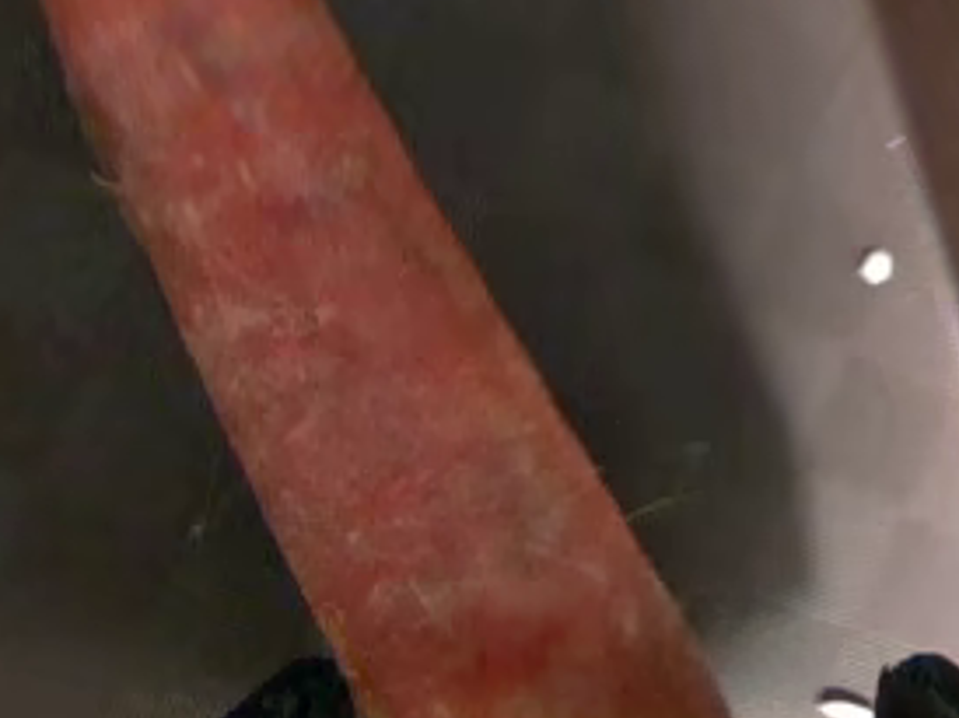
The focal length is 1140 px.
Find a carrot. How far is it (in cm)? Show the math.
Pixel: (502, 625)
Edge pixels: (222, 418), (482, 288)
Span in pixels = √((482 − 222)² + (418 − 288)²) = 291 px
True span ≈ 2.0 cm
Depth = focal length × true span ÷ span in pixels = 1140 × 2.0 ÷ 291 = 7.8 cm
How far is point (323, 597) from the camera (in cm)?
7.8
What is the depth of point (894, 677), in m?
0.097
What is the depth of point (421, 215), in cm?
7.9
